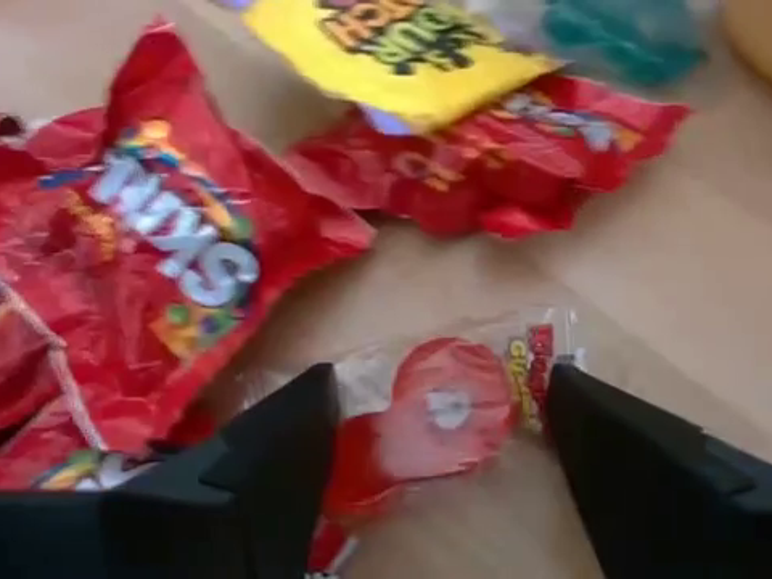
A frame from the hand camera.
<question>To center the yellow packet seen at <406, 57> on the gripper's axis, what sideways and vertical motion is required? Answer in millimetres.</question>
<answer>9 millimetres left / 63 millimetres up</answer>
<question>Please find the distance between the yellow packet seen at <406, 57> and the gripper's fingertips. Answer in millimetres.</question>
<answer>65 millimetres</answer>
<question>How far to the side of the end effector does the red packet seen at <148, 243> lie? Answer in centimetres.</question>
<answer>6.1 centimetres left</answer>
